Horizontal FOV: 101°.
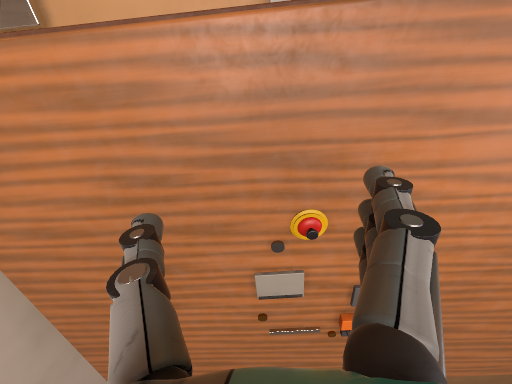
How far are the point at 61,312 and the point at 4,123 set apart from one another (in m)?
0.705

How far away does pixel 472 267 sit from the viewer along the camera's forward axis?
2.213 feet

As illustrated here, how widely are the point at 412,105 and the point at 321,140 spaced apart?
19.5 centimetres

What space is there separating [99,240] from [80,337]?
22.97 inches

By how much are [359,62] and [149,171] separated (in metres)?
0.512

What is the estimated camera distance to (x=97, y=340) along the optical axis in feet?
2.879

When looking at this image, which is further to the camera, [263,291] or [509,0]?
[263,291]

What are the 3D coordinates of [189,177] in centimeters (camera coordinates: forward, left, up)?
(52.0, 16.5, 3.6)

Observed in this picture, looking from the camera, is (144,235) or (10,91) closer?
(144,235)

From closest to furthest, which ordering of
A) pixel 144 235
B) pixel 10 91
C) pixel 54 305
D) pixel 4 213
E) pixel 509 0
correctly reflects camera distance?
pixel 144 235, pixel 509 0, pixel 10 91, pixel 4 213, pixel 54 305

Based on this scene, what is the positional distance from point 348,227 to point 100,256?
29.51 inches

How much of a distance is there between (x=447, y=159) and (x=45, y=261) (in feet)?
3.813

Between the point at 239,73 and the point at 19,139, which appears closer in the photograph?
the point at 239,73

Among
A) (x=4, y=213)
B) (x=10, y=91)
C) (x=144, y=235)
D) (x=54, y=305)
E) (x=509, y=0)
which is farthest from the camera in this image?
(x=54, y=305)

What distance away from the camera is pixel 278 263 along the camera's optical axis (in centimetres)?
66.4

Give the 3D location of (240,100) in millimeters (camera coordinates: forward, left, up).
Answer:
(437, 32, 190)

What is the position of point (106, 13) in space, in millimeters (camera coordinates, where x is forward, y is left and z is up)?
(960, 682, 815)

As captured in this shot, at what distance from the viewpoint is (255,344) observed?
0.895 m

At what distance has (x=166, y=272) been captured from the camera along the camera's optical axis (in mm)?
683

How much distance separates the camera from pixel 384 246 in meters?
0.058

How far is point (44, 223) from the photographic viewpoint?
1.926 ft

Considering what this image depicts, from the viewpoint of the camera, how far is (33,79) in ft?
1.369

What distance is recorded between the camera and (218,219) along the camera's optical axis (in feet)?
1.909
